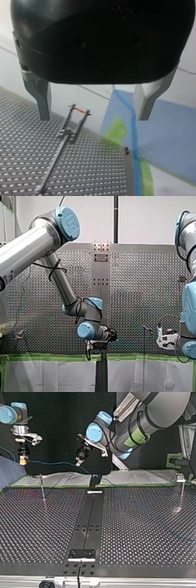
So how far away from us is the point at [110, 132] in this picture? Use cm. 83.9 centimetres
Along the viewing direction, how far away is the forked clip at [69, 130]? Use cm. 40.3 centimetres
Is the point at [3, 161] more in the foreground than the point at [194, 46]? Yep
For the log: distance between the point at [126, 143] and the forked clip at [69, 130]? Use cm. 64.4 centimetres
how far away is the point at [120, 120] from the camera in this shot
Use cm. 83.7 centimetres
